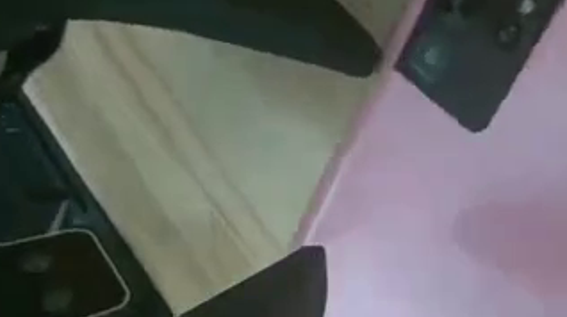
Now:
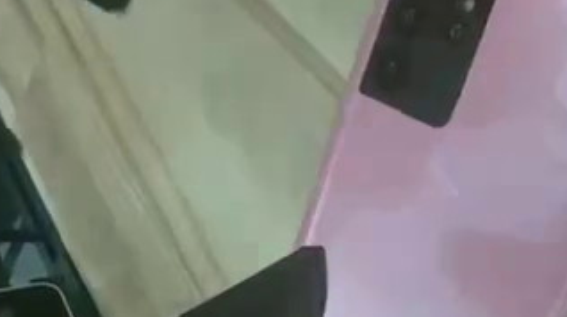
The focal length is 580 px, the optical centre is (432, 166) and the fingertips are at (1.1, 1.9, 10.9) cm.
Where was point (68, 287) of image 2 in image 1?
[101, 231]
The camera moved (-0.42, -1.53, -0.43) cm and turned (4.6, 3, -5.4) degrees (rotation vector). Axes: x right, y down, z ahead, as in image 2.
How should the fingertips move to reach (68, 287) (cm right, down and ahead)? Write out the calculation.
Match in image 1: (101, 231)
Lens distortion: small
Corrected for the turn = (101, 231) rotated by (-4.6, -3, 5.4) degrees = (49, 247)
Disparity in y = 247 − 287 = -40 px
Pixels from centre = 247 − 166 = 81 px
Depth = (focal length × move down − pixels from centre × move ahead) / disparity = (580 × (-1.53) − 81 × (-0.43)) / (-40) = (-887.4 − (-34.83)) / (-40) = -852.57 / (-40) = 21.3 cm
Right of the camera = (x − centre x) × depth / focal length = (68 − 432) × 21.3 / 580 = -13.4 cm
Down from the camera = (y − centre y) × depth / focal length = (287 − 166) × 21.3 / 580 = 4.4 cm
From the fingertips = (right, down, depth) − fingertips = (-13.4, 4.4, 21.3) − (1.1, 1.9, 10.9) = (-14.5, 2.5, 10.4) cm
Is that point where the fingertips would close? no
